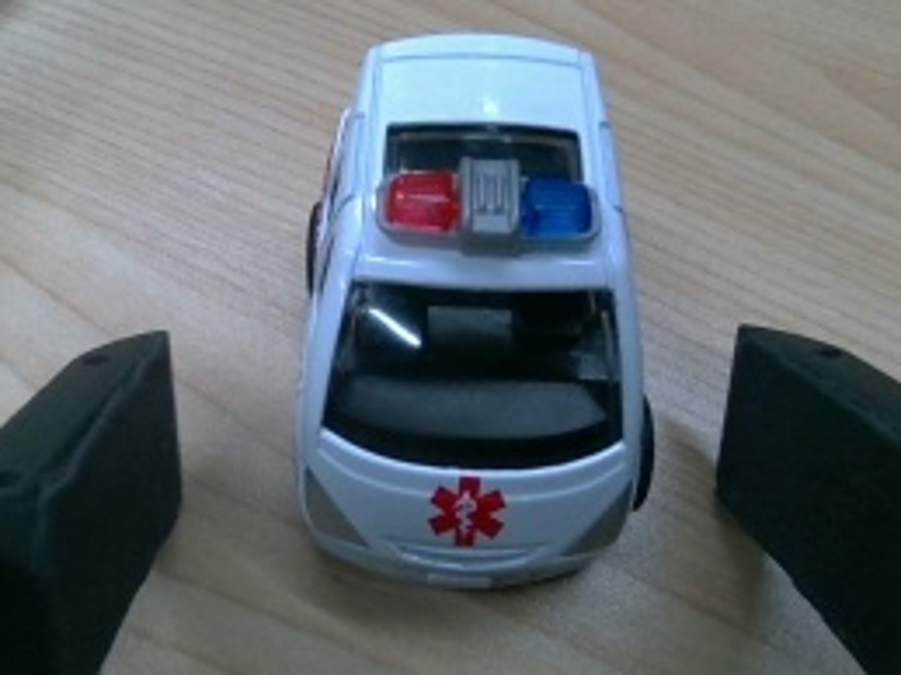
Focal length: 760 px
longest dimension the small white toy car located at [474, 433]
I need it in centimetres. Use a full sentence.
Physically, the small white toy car located at [474, 433] is about 6 cm in length.
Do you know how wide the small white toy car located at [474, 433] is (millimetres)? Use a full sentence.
Width-wise, the small white toy car located at [474, 433] comes in at 33 mm.
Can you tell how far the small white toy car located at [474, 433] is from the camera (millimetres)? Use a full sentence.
The depth of the small white toy car located at [474, 433] is 85 mm.
